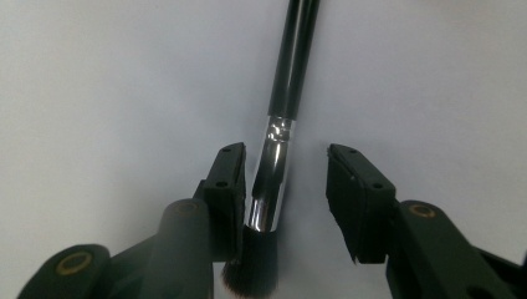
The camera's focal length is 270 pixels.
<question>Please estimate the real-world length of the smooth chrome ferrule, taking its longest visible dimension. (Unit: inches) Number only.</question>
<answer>1.5</answer>
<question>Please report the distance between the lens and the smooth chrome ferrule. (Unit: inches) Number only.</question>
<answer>3.7</answer>
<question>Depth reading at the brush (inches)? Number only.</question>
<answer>3.6</answer>
